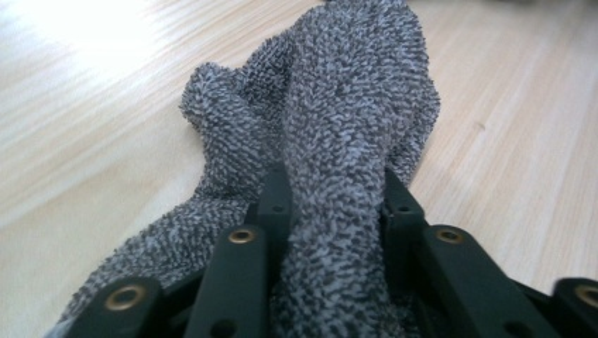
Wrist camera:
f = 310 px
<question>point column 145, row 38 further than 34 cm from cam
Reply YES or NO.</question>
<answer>NO</answer>
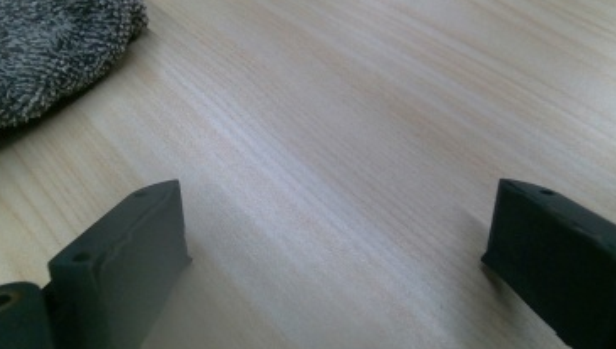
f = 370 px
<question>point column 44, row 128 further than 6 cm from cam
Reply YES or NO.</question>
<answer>YES</answer>
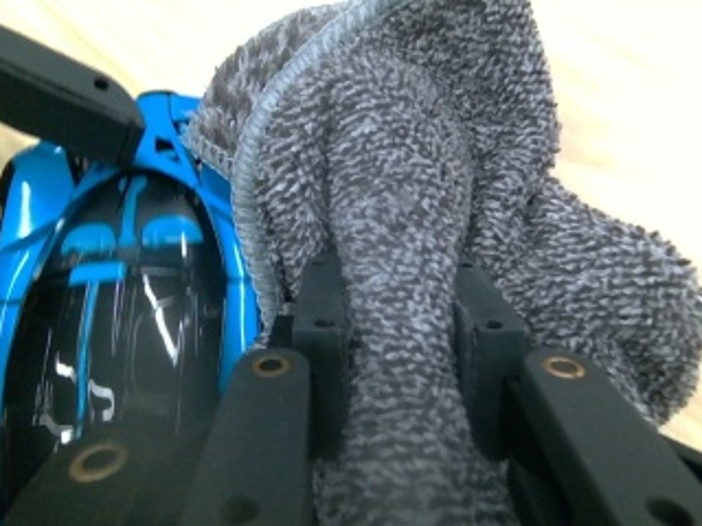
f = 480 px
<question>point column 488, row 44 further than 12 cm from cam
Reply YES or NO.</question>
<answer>NO</answer>
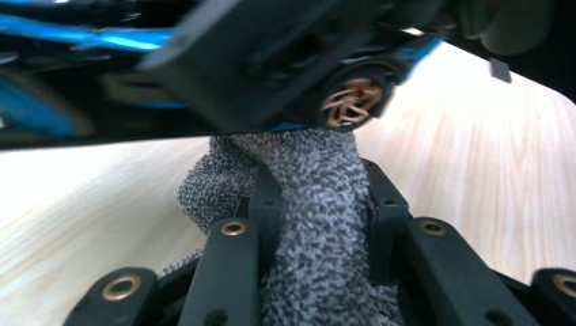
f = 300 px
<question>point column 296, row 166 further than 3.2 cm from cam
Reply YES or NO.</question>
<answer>YES</answer>
